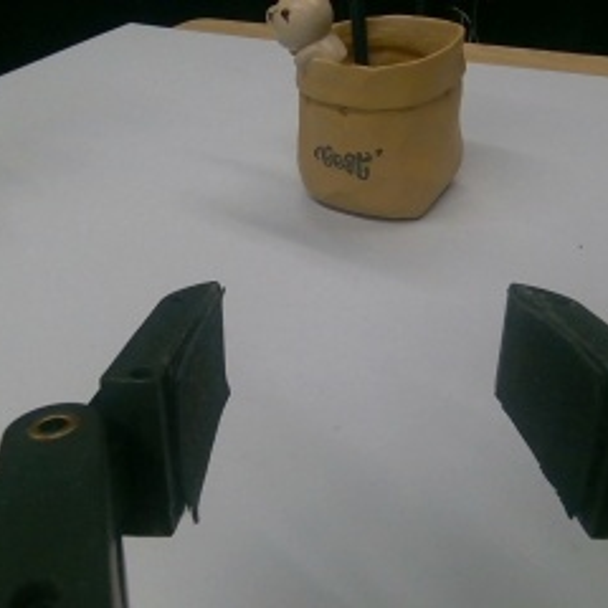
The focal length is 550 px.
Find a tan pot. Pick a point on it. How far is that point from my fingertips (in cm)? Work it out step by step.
Where the fingertips would meet: pixel (359, 336), depth ~ 11.2 cm
Tan pot: pixel (378, 107), depth ~ 23.6 cm
Forward = object depth - fingertip depth = 23.6 - 11.2 = 12.4 cm
Right of the fingertips ~ 1.8 cm
Down from the fingertips ~ -9.1 cm
Distance = sqrt(forward**2 + right**2 + down**2) = sqrt(12.4**2 + 1.8**2 + (-9.1)**2) = 15.5 cm
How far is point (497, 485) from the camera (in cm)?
16.8
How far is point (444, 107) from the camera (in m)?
0.25
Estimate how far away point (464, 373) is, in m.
0.20
